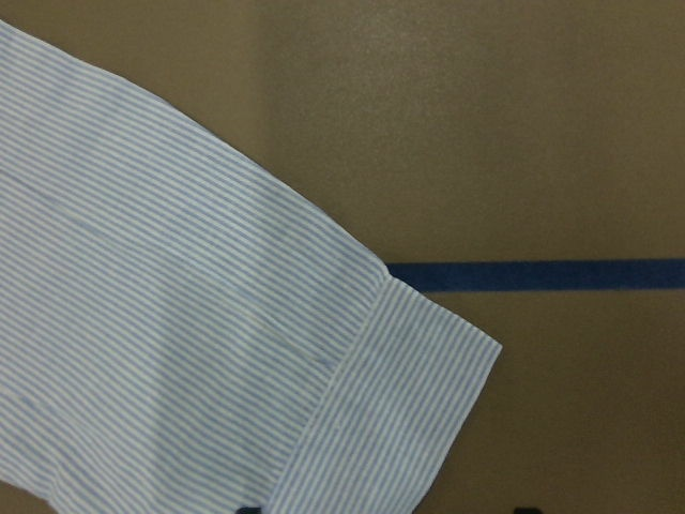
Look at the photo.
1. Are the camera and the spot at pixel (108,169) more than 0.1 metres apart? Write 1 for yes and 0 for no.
1
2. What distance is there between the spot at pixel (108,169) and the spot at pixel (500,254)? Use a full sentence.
The 3D distance between the spot at pixel (108,169) and the spot at pixel (500,254) comes to 0.143 metres.
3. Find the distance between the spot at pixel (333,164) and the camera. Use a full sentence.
The camera's distance to the spot at pixel (333,164) comes out to 0.175 metres.
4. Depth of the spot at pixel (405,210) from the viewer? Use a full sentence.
The spot at pixel (405,210) sits 0.172 metres from the camera.
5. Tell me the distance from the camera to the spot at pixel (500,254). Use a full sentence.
The camera's distance to the spot at pixel (500,254) comes out to 0.168 metres.
